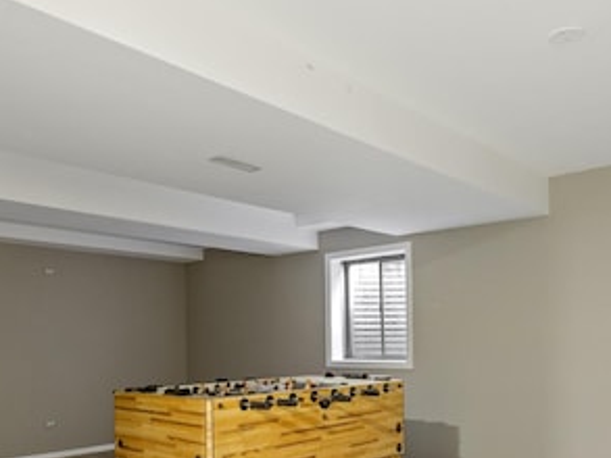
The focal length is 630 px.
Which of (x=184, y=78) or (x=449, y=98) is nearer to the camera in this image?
(x=184, y=78)

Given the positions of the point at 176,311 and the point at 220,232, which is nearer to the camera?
the point at 220,232

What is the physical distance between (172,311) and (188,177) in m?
4.48

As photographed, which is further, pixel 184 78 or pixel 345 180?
pixel 345 180

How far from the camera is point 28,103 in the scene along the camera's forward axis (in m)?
2.83

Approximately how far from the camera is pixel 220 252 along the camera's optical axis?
7883mm

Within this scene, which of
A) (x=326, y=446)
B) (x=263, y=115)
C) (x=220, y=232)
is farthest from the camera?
(x=220, y=232)

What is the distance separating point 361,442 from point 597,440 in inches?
81.9

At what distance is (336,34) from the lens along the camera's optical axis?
9.29 feet

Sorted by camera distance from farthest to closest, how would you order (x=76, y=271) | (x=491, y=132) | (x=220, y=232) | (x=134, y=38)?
(x=76, y=271)
(x=220, y=232)
(x=491, y=132)
(x=134, y=38)

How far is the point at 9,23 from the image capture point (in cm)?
213

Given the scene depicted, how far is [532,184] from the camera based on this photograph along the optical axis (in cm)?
496

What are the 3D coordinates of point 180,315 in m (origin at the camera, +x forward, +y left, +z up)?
(8.20, 1.67, -1.16)

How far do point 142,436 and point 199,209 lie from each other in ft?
9.04

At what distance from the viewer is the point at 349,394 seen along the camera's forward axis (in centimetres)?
370

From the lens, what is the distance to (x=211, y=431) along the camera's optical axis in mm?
2847

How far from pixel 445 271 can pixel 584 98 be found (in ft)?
8.00

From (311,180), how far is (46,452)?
187 inches

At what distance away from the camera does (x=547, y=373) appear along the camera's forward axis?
16.3 ft

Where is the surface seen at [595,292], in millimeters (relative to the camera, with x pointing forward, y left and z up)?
(4842, -2194, -501)

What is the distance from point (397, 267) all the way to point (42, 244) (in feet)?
12.5

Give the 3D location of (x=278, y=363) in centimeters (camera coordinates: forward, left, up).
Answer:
(699, 31, -154)

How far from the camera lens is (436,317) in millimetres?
5712
